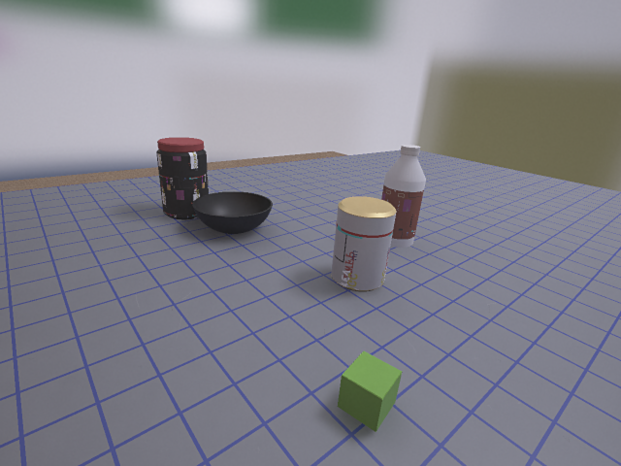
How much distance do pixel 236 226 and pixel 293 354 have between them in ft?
0.902

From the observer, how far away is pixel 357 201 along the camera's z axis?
1.469ft

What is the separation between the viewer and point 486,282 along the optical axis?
0.497 metres

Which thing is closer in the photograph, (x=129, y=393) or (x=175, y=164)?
(x=129, y=393)

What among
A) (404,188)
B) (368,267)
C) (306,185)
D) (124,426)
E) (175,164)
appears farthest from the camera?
(306,185)

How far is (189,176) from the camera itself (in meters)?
0.608

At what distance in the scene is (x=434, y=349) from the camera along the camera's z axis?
36.0 cm

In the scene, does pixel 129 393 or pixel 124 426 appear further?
pixel 129 393

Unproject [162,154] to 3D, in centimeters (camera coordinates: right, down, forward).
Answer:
(-25.5, -13.4, 59.2)

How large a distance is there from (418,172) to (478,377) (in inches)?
12.68

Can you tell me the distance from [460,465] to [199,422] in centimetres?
19.7

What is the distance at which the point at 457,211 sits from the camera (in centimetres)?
79.0

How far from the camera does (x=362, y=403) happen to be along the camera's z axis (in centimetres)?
26.8

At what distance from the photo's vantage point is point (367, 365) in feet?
0.932

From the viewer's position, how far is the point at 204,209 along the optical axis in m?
0.623

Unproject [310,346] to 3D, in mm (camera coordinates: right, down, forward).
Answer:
(-1, 116, 353)

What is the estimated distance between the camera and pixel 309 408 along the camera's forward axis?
0.285 meters

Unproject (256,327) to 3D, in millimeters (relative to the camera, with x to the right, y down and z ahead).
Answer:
(-59, 103, 374)

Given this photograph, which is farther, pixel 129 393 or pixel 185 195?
pixel 185 195

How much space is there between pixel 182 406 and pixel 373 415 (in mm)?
153

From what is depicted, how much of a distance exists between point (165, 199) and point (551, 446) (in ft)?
2.035

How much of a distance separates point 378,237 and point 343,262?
0.057 m

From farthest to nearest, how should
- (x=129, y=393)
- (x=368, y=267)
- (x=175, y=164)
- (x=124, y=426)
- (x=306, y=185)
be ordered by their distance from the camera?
(x=306, y=185) → (x=175, y=164) → (x=368, y=267) → (x=129, y=393) → (x=124, y=426)
